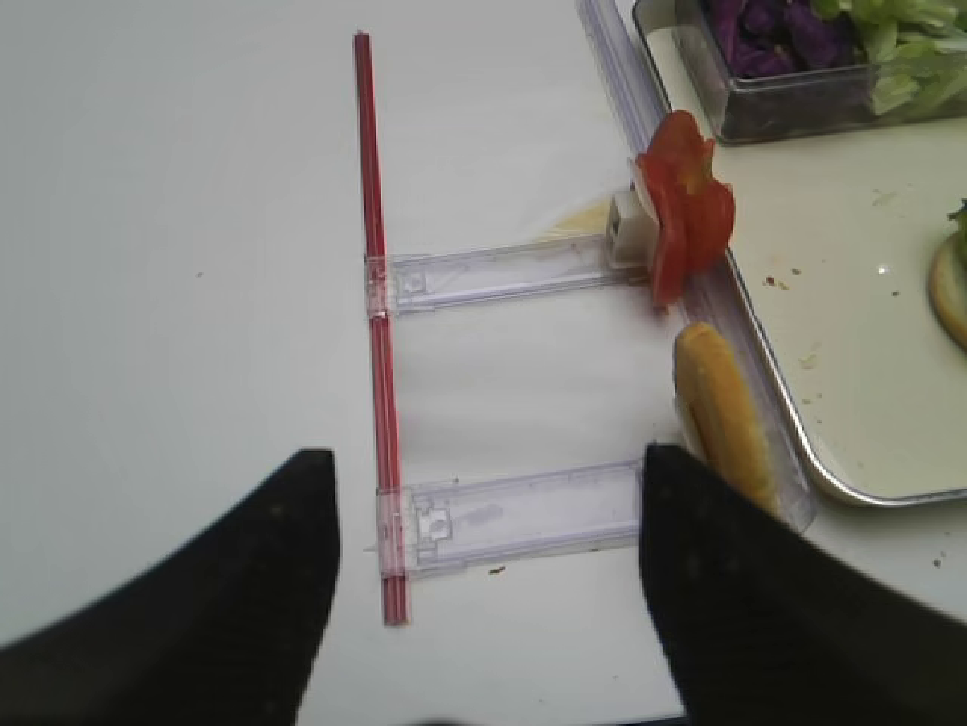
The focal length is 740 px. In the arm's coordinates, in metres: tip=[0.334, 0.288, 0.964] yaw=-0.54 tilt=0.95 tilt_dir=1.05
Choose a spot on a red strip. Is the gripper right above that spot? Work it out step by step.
Red strip: at (381, 331)
Spot straight below the gripper: (501, 686)
Error right in the picture ≈ -0.059 m
Error up in the picture ≈ 0.170 m
Picture right, in the arm's axes = (cos(yaw), sin(yaw)) = (cos(-0.54), sin(-0.54)) = (0.858, -0.514)
Picture up, in the arm's axes = (-sin(yaw), cos(yaw)) = (0.514, 0.858)
Move = error right * picture right + error up * picture up = -0.059 * (0.858, -0.514) + 0.170 * (0.514, 0.858) = (0.037, 0.176) m
Goal = tip + move = (0.334, 0.288) + (0.037, 0.176) = (0.371, 0.464) m
Distance to move = sqrt(0.037^2 + 0.176^2) = 0.180 m
Lined up (within 0.02 m)? 0.180 >= 0.02, so no
